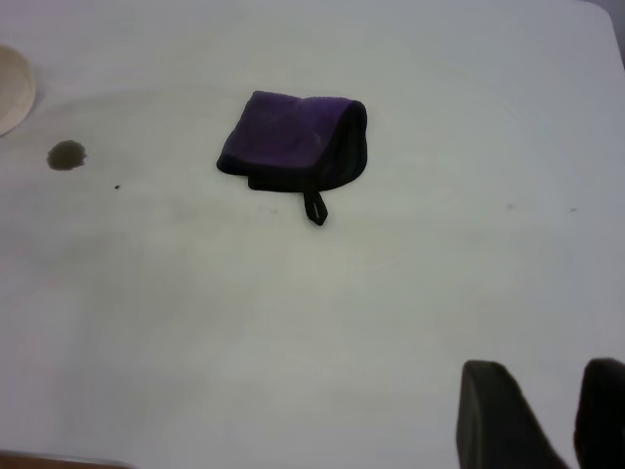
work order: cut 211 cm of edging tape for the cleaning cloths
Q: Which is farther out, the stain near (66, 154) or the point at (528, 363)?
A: the stain near (66, 154)
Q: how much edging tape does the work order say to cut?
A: it says to cut 211 cm of edging tape.
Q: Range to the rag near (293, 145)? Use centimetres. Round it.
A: 58 cm
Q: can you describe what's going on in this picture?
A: a pale tabletop is seen from above, with a folded purple cloth with black edging lying on it. there's a dark brown spot and part of a round, pale object over on the left. the dark fingers of a gripper poke in at the bottom right.
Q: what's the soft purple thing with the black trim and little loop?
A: a folded cloth
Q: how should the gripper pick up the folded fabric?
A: pinch a folded edge and lift gently
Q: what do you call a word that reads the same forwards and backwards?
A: it's called a palindrome.
